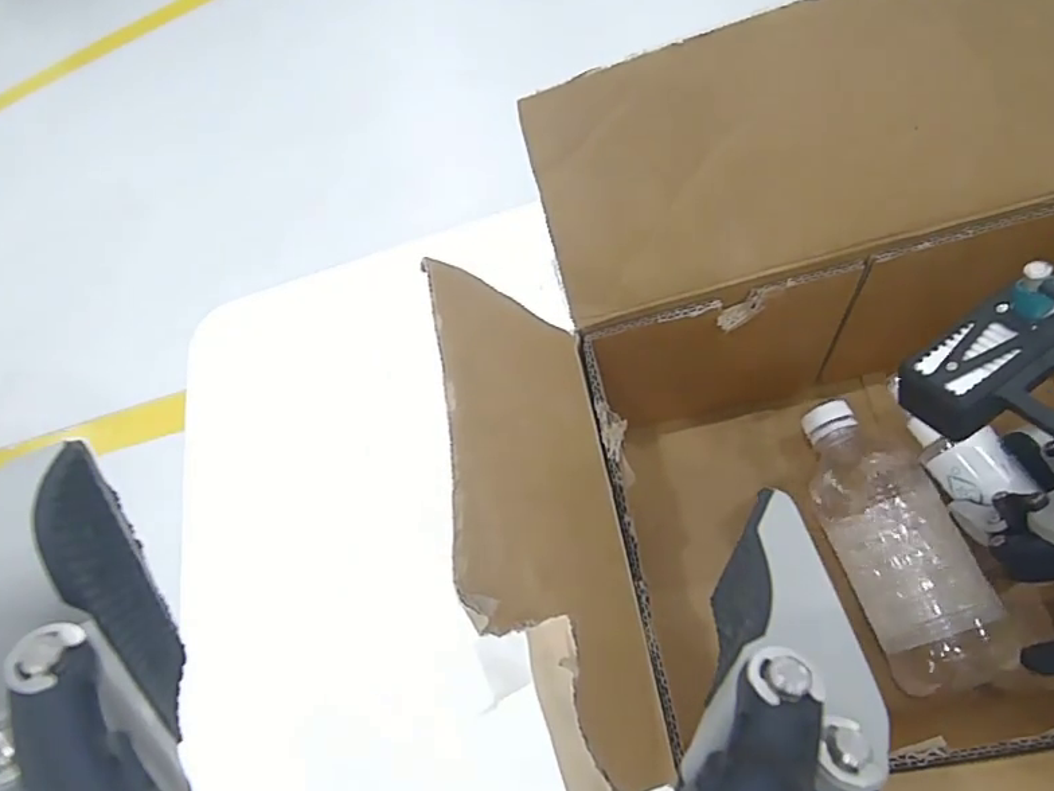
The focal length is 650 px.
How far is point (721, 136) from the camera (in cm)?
30.5
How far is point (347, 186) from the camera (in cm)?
151.4
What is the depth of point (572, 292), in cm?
35.5
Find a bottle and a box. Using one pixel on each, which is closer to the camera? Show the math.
Bottle: pixel (936, 618), depth ≈ 37.0 cm
Box: pixel (775, 203), depth ≈ 31.7 cm
Depths: 31.7 < 37.0
Closer: box
